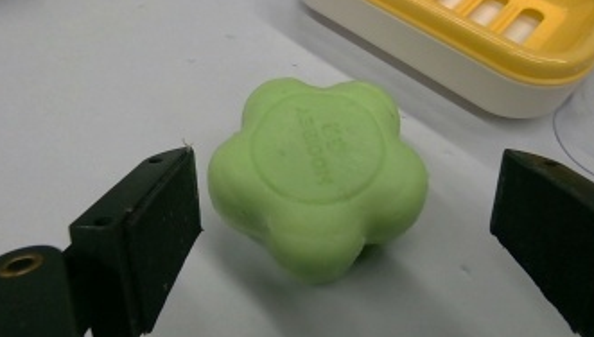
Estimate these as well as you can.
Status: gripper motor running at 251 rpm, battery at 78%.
Input: Out of the spot at (x=515, y=187) and the spot at (x=133, y=6), which one is the farther away?
Output: the spot at (x=133, y=6)
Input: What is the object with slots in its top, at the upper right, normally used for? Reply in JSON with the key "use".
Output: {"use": "holding a bar of soap and letting water drain off it"}
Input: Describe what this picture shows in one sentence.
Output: A green lobed object with raised lettering on its round top sits on a white surface between two dark gripper fingers, near a yellow and white slotted tray.
Input: How much distance separates the camera from the yellow slotted soap tray near (x=480, y=2)?
Output: ~7 inches
Input: What distance separates the green flower-shaped soap near (x=318, y=176) from the camera?
Output: ~4 inches
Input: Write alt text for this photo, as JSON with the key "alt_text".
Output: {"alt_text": "A green, rounded, lobed object on a white surface between two black gripper fingers, with part of a yellow and white slotted tray behind it."}
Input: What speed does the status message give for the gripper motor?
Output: The gripper motor is running at 251 rpm.
